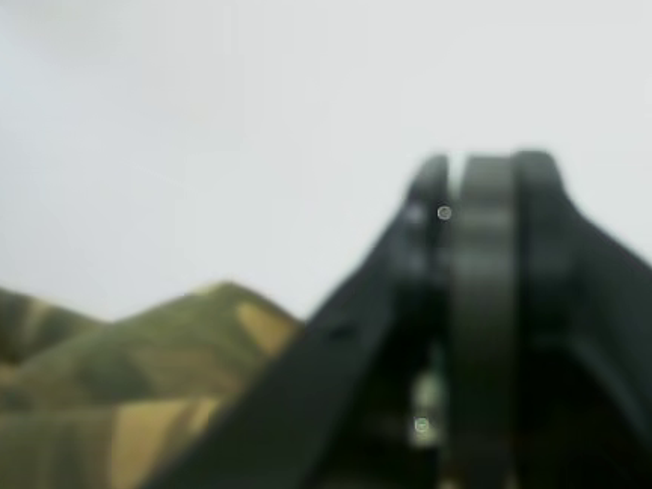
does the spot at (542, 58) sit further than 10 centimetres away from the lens yes
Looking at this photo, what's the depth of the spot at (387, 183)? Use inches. 8.9 inches
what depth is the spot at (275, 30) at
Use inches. 10.4 inches
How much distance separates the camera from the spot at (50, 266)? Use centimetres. 29.6 centimetres
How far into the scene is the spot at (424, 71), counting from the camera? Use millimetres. 228 millimetres
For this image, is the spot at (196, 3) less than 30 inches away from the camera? yes
